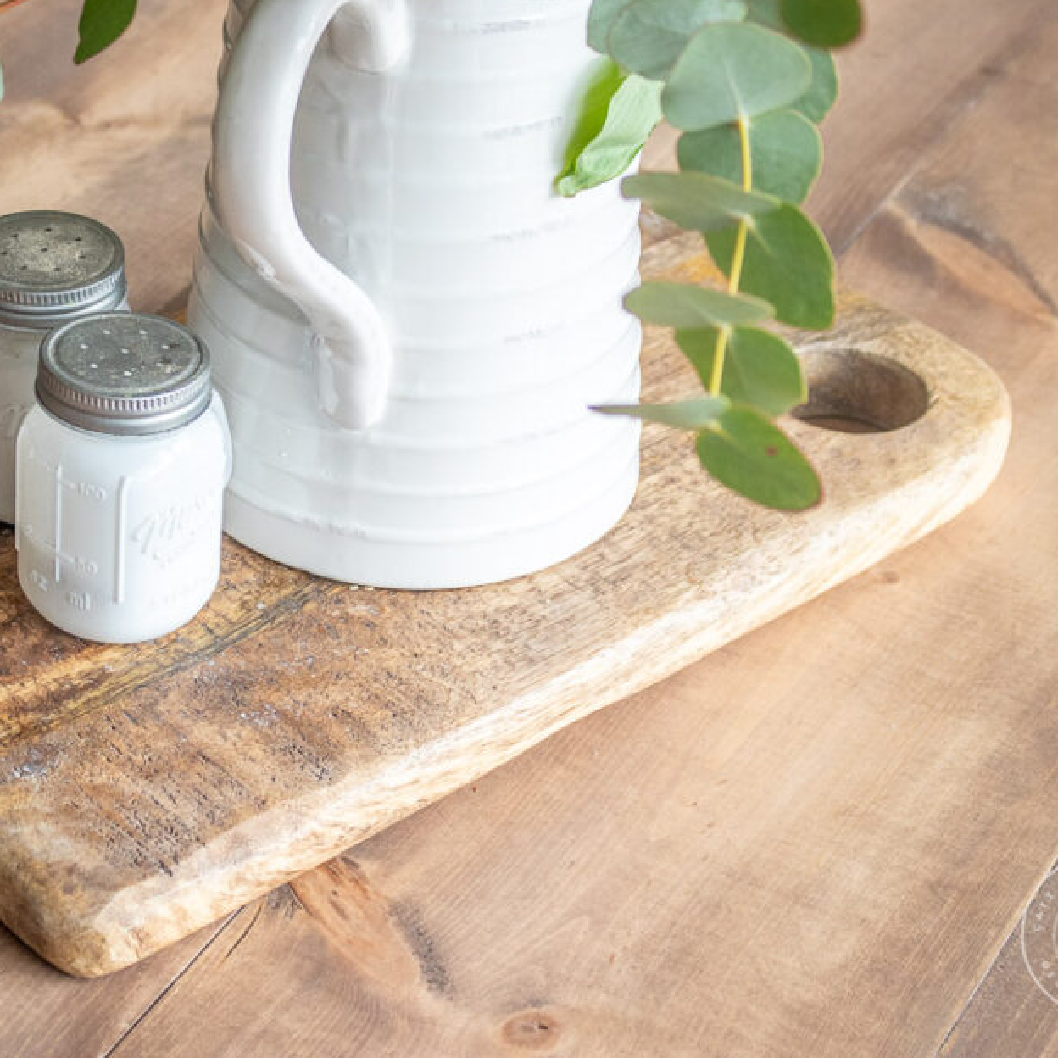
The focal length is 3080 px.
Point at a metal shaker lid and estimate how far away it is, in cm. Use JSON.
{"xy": [124, 375], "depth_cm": 76.5}
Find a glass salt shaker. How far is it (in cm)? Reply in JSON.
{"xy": [122, 480], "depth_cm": 77.2}
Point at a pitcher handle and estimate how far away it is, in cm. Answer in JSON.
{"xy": [268, 158], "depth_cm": 72.8}
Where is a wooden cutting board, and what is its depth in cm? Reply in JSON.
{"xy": [272, 657], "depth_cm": 81.2}
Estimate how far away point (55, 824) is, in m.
0.758
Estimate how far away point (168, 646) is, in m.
0.814
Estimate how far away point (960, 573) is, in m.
0.901
